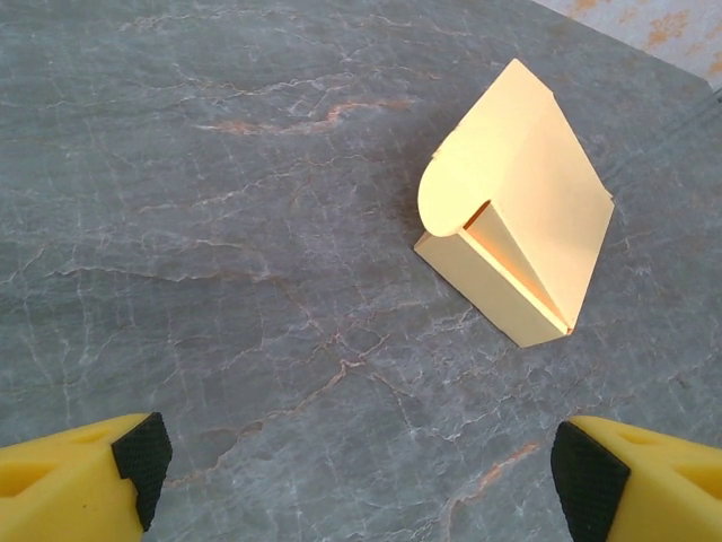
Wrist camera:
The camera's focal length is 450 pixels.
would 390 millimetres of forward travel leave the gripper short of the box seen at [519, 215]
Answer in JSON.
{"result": false}
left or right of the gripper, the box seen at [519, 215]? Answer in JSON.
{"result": "right"}
